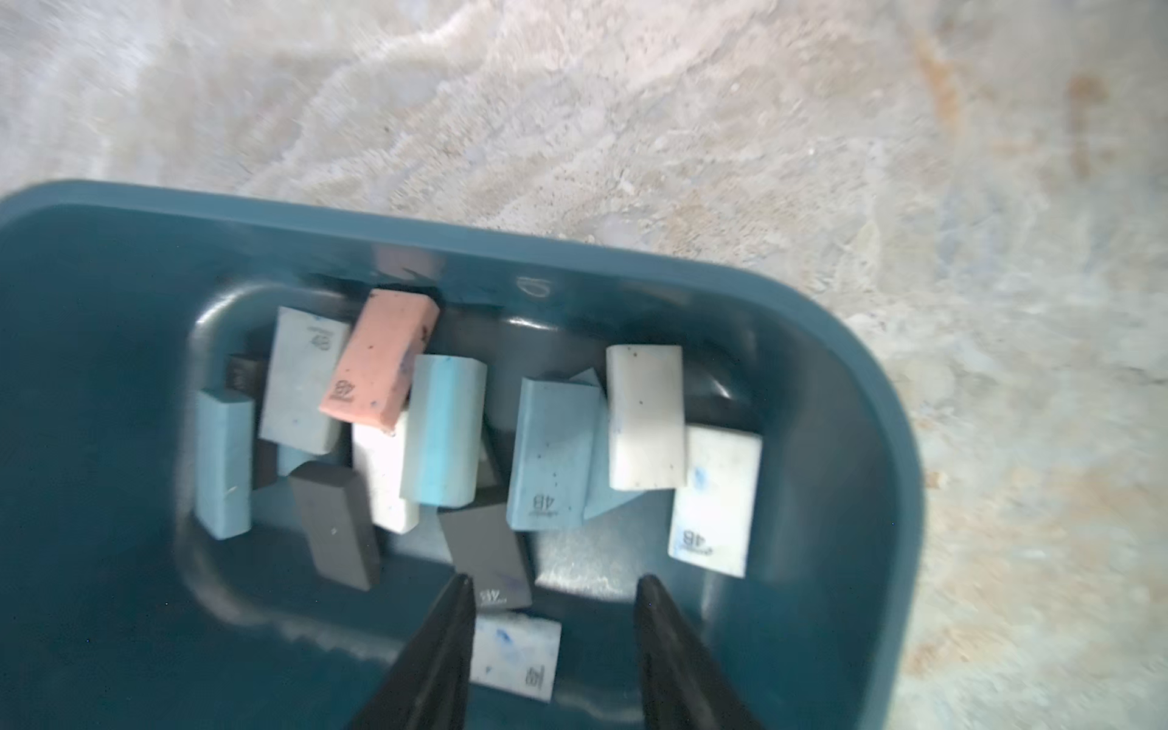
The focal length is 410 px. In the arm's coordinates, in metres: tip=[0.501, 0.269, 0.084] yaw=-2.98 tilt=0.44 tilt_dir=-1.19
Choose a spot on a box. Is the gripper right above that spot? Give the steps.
Box: pixel (886, 443)
Spot straight below the gripper: (572, 529)
Error right in the picture ≈ 0.066 m
Error up in the picture ≈ 0.037 m
Picture right, in the arm's axes = (cos(yaw), sin(yaw)) = (cos(-2.98), sin(-2.98)) = (-0.987, -0.161)
Picture up, in the arm's axes = (-sin(yaw), cos(yaw)) = (0.161, -0.987)
Move = error right × picture right + error up × picture up = 0.066 × (-0.987, -0.161) + 0.037 × (0.161, -0.987) = (-0.059, -0.047) m
Goal = tip + move = (0.501, 0.269) + (-0.059, -0.047) = (0.442, 0.222) m
Length of the move = √((-0.059)² + (-0.047)²) = 0.075 m
Lined up (within 0.02 m)? 0.075 ≥ 0.02, so no
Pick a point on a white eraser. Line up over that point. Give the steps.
White eraser: pixel (514, 654)
Spot straight below the gripper: (572, 529)
Error right in the picture ≈ -0.022 m
Error up in the picture ≈ -0.051 m
Picture right, in the arm's axes = (cos(yaw), sin(yaw)) = (cos(-2.98), sin(-2.98)) = (-0.987, -0.161)
Picture up, in the arm's axes = (-sin(yaw), cos(yaw)) = (0.161, -0.987)
Move = error right × picture right + error up × picture up = -0.022 × (-0.987, -0.161) + (-0.051) × (0.161, -0.987) = (0.014, 0.054) m
Goal = tip + move = (0.501, 0.269) + (0.014, 0.054) = (0.515, 0.323) m
Length of the move = √(0.014² + 0.054²) = 0.056 m
Already lined up (within 0.02 m)? 0.056 ≥ 0.02, so no
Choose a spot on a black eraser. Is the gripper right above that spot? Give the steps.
Black eraser: pixel (487, 552)
Spot straight below the gripper: (572, 529)
Error right in the picture ≈ -0.029 m
Error up in the picture ≈ -0.010 m
Picture right, in the arm's axes = (cos(yaw), sin(yaw)) = (cos(-2.98), sin(-2.98)) = (-0.987, -0.161)
Picture up, in the arm's axes = (-sin(yaw), cos(yaw)) = (0.161, -0.987)
Move = error right × picture right + error up × picture up = -0.029 × (-0.987, -0.161) + (-0.010) × (0.161, -0.987) = (0.027, 0.015) m
Goal = tip + move = (0.501, 0.269) + (0.027, 0.015) = (0.528, 0.284) m
Length of the move = √(0.027² + 0.015²) = 0.031 m
Lined up (within 0.02 m)? 0.031 ≥ 0.02, so no
